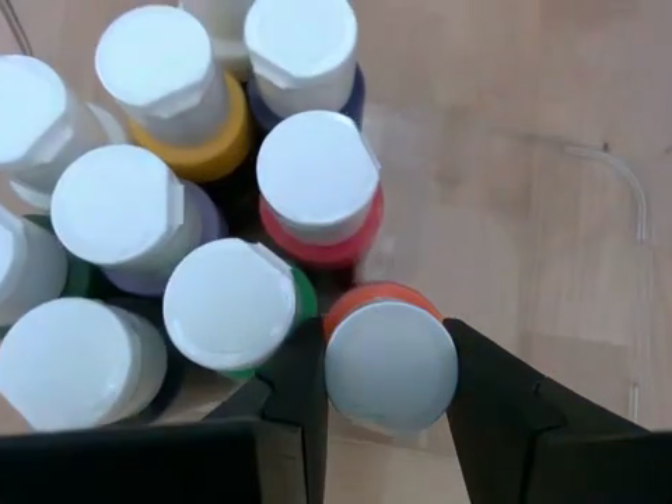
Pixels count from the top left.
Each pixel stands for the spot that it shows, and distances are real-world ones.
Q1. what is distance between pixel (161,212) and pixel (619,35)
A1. Going straight from pixel (161,212) to pixel (619,35) covers 0.231 meters.

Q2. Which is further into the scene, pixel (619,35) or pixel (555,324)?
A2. Comparing how far pixel (619,35) and pixel (555,324) are from the camera, the farther is pixel (619,35).

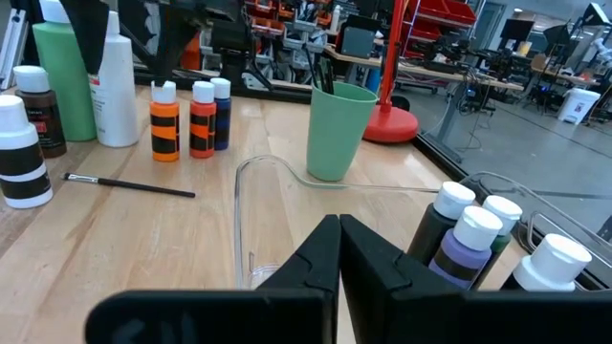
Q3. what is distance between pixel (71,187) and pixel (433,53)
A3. Going straight from pixel (71,187) to pixel (433,53) covers 2.717 meters.

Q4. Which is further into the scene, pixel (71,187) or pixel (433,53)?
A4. Comparing how far pixel (71,187) and pixel (433,53) are from the camera, the farther is pixel (433,53).

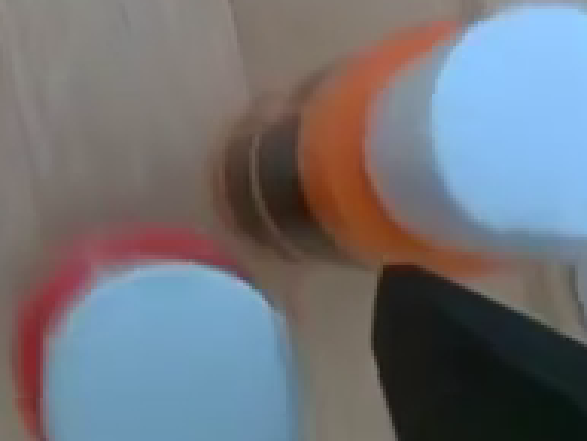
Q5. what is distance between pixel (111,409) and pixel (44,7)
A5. Going straight from pixel (111,409) to pixel (44,7) covers 0.116 meters.

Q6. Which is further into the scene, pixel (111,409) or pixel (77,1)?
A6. Comparing how far pixel (111,409) and pixel (77,1) are from the camera, the farther is pixel (77,1).

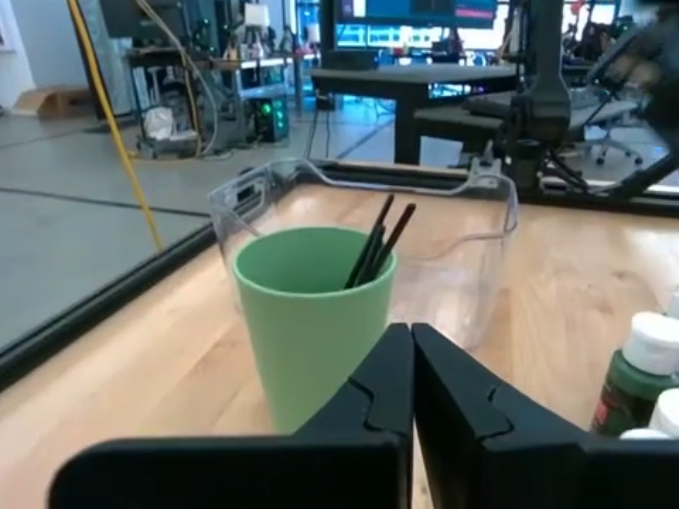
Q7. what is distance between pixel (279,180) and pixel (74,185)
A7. Going straight from pixel (279,180) to pixel (74,185) covers 3.543 meters.

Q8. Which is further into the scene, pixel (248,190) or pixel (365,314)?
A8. Comparing how far pixel (248,190) and pixel (365,314) are from the camera, the farther is pixel (248,190).

